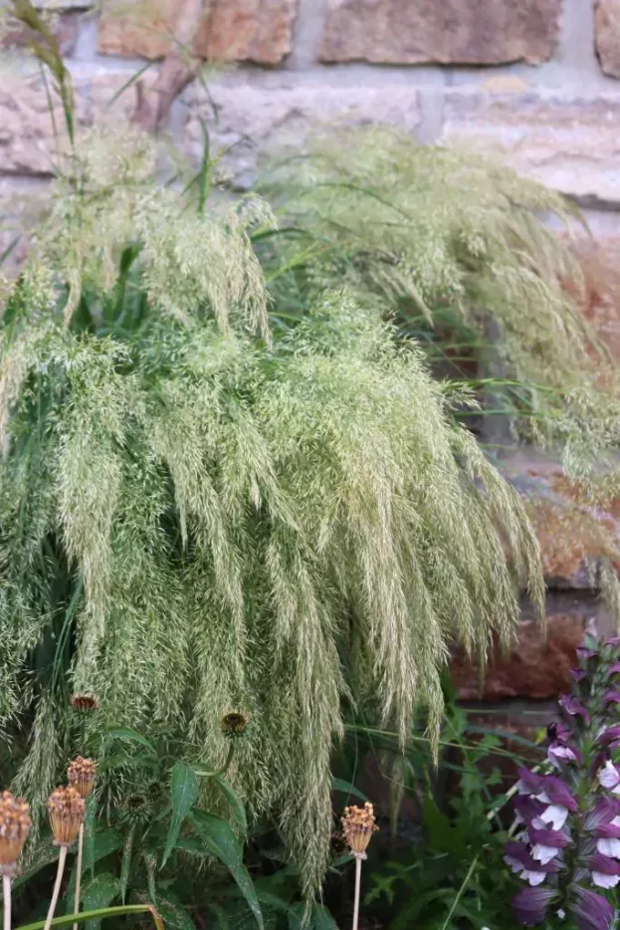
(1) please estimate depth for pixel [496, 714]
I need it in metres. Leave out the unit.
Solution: 1.428
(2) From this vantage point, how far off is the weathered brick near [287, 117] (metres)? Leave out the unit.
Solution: 1.555
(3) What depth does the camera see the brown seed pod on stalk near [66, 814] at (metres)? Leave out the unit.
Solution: 0.774
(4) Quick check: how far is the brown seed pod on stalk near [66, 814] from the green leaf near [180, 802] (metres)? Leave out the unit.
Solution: 0.090
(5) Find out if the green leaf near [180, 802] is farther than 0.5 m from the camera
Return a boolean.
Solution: true
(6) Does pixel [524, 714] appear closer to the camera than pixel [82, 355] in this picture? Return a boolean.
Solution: false
